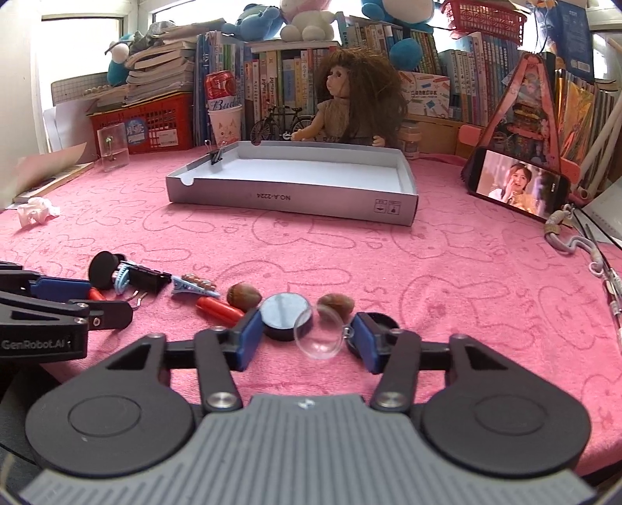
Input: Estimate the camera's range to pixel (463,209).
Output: About 34.0 cm from the camera.
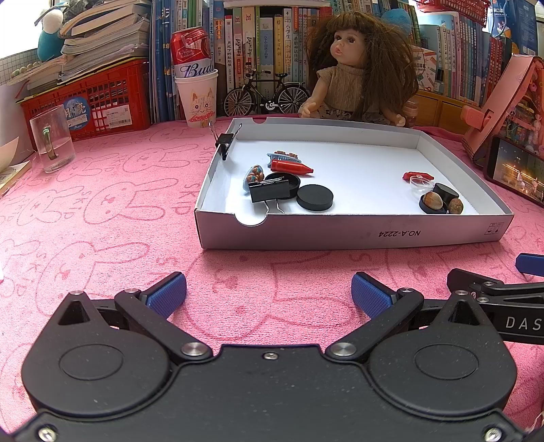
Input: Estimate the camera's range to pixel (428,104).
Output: About 44.4 cm from the camera.
